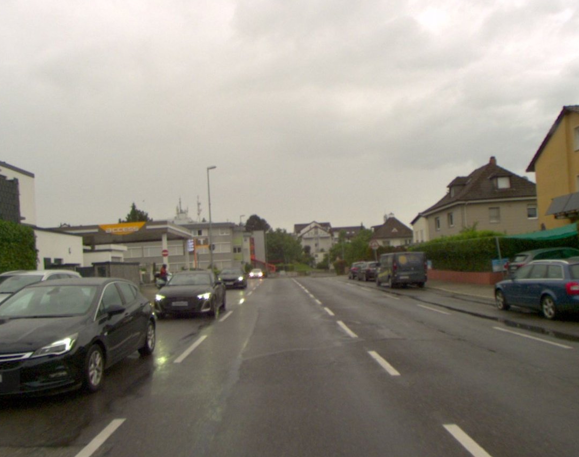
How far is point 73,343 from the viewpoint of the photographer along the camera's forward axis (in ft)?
19.0

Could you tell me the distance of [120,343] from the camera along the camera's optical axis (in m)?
7.08

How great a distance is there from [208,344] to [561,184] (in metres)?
26.5

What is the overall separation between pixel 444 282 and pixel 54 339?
2593cm

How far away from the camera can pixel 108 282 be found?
25100 millimetres

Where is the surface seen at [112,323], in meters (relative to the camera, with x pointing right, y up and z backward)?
(-2.48, -1.34, -6.64)

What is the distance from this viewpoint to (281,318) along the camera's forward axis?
14.2 m

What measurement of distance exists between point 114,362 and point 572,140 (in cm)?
2940

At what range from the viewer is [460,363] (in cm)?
763

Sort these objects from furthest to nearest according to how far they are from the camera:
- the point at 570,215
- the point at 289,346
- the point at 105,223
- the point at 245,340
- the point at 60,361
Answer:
1. the point at 105,223
2. the point at 570,215
3. the point at 245,340
4. the point at 289,346
5. the point at 60,361

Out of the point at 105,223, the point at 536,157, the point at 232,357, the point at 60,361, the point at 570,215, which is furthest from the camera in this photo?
the point at 105,223

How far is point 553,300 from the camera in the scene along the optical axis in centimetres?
1158

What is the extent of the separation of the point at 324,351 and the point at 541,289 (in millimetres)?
6282

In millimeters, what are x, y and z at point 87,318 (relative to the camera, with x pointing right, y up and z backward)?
(-3060, -1386, -7171)

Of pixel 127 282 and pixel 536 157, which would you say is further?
pixel 536 157

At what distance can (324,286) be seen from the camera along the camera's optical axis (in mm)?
31641

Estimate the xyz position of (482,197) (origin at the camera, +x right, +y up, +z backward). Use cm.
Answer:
(1638, 242, -4241)

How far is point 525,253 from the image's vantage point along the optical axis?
69.2ft

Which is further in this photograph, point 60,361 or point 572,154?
point 572,154

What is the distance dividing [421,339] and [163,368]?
5.32m

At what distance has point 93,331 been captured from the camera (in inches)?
249

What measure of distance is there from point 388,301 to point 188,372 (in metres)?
12.7

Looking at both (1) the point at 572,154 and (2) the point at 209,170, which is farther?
(2) the point at 209,170
